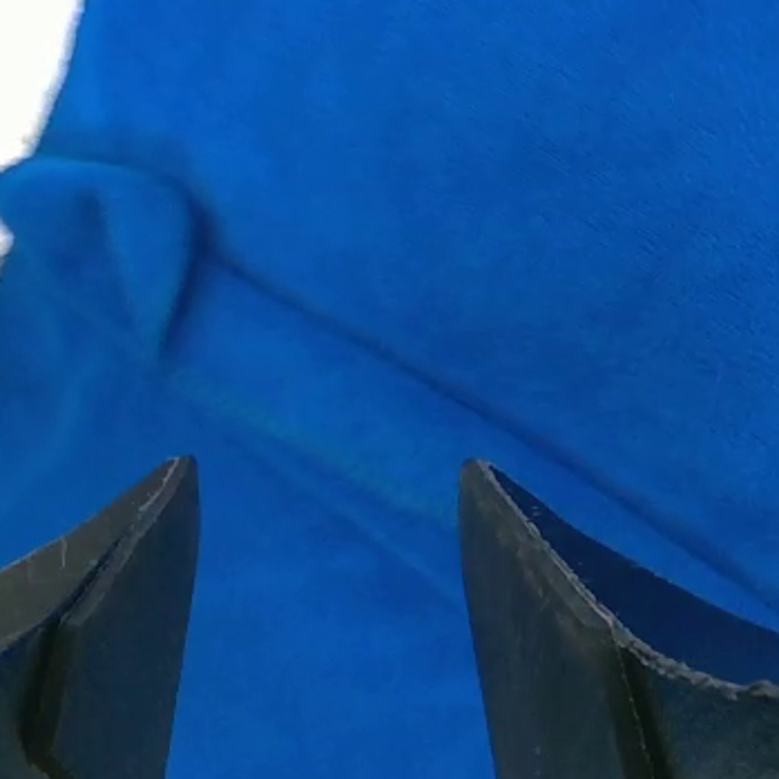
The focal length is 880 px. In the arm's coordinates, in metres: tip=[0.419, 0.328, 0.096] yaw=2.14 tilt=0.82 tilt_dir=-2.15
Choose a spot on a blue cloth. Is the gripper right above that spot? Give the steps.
Blue cloth: at (588, 159)
Going straight down, the gripper lands at: (459, 403)
Gap right in the image ≈ 0.030 m
Gap up in the image ≈ 0.059 m
Image right, in the arm's axes = (cos(yaw), sin(yaw)) = (cos(2.14), sin(2.14)) = (-0.539, 0.842)
Image up, in the arm's axes = (-sin(yaw), cos(yaw)) = (-0.842, -0.539)
Move = gap right × image right + gap up × image up = 0.030 × (-0.539, 0.842) + 0.059 × (-0.842, -0.539) = (-0.066, -0.007) m
New position = tip + move = (0.419, 0.328) + (-0.066, -0.007) = (0.353, 0.321) m
Length of the move = √((-0.066)² + (-0.007)²) = 0.066 m
Lined up (within 0.02 m)? 0.066 ≥ 0.02, so no
